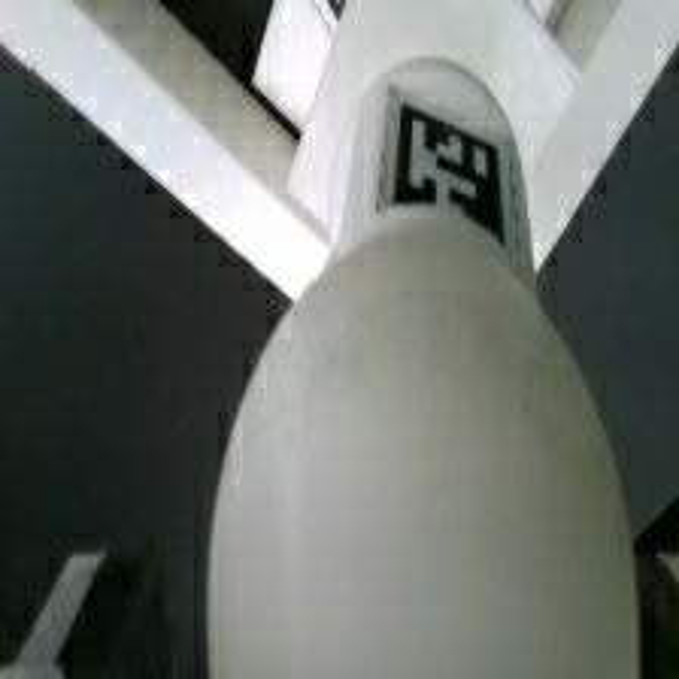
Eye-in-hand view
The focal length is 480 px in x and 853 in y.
Please identify which of pixel column 34, row 471 and pixel column 71, row 128 is nearest the camera.
A) pixel column 34, row 471 B) pixel column 71, row 128
Answer:
B)
camera to pixel column 168, row 516 distance pls
A) 29 centimetres B) 53 centimetres C) 15 centimetres D) 98 centimetres
Answer:
A)
What is the depth value of pixel column 171, row 159?
A) 46 centimetres B) 16 centimetres C) 27 centimetres D) 76 centimetres
Answer:
B)
Find the distance between pixel column 195, row 295 and the camera.
A) 35 centimetres B) 23 centimetres
Answer:
B)
what depth is pixel column 277, row 180 at
A) 55 centimetres B) 30 centimetres C) 17 centimetres D) 9 centimetres
Answer:
C)
I want to know how far pixel column 304, row 89 is from pixel column 277, row 180.
A) 3 centimetres B) 10 centimetres C) 5 centimetres D) 1 centimetre
Answer:
A)
Find out if pixel column 304, row 89 is farther than 9.3 centimetres from the camera
A) No B) Yes
Answer:
B)
